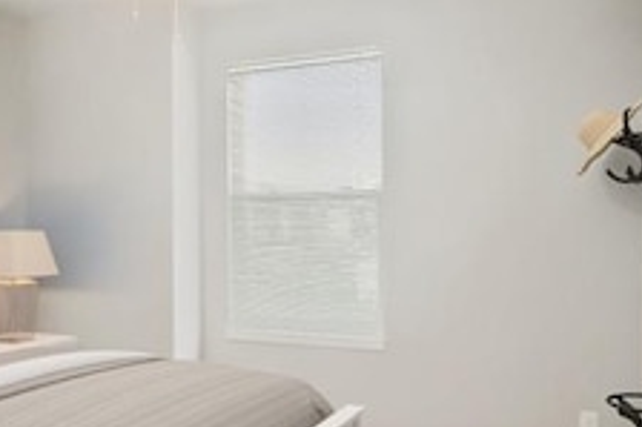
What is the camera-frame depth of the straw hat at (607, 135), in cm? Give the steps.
Edge pixels: (631, 109), (578, 165)
Physical size parallel to the image plane: about 31.9 cm
Apparent size = sqrt((631 - 578)^2 + (165 - 109)^2) = 77 px
Focal length: about 760 px
Depth = focal length * physical size / apparent size = 760 * 31.9 / 77 = 314.9 cm
